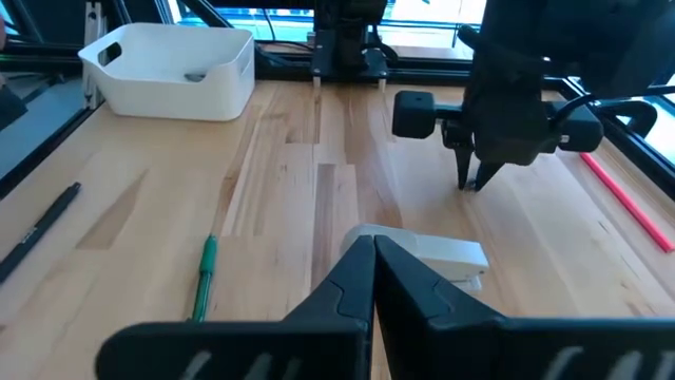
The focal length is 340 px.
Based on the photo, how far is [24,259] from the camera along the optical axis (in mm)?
292

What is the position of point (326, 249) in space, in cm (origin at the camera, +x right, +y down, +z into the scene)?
(-1.6, 5.4, 31.6)

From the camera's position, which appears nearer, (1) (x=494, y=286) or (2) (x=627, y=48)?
(2) (x=627, y=48)

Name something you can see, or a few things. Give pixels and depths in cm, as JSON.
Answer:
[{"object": "black pen", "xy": [39, 229], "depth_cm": 30.9}]

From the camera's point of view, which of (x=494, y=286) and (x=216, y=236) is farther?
(x=216, y=236)

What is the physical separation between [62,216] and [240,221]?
17.2 cm

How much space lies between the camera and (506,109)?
295 mm

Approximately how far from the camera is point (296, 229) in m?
0.333

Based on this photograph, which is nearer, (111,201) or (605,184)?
(111,201)

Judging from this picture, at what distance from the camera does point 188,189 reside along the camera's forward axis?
1.202 ft

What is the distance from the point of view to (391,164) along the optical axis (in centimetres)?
41.6

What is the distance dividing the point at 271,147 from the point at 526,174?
1.034 feet

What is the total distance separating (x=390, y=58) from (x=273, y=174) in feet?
1.078

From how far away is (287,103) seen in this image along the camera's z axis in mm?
514

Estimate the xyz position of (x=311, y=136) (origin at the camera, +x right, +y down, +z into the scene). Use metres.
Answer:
(-0.042, -0.071, 0.452)

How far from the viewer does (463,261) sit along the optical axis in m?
0.268

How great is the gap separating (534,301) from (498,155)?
12.6 centimetres

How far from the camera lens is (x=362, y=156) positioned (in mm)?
424
